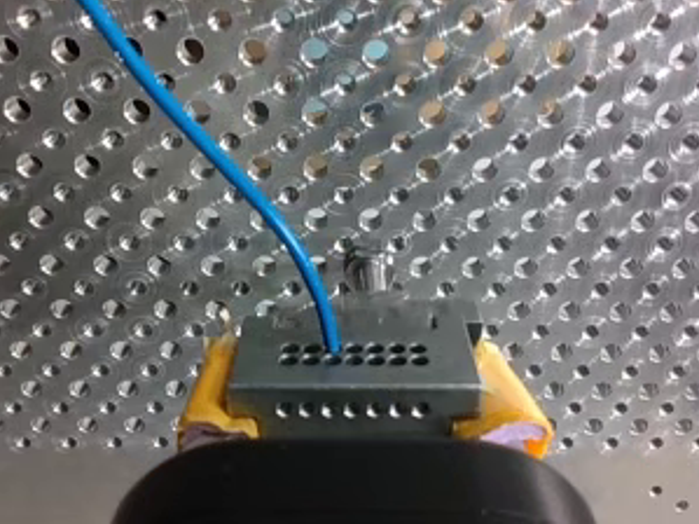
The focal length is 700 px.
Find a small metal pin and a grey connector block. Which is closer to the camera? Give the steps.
Small metal pin: at (368, 272), depth ≈ 26.5 cm
Grey connector block: at (356, 366), depth ≈ 11.6 cm
Comparison: 11.6 < 26.5
Answer: grey connector block
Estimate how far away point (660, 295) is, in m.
0.28
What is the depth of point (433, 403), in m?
0.11
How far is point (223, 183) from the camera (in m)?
0.25
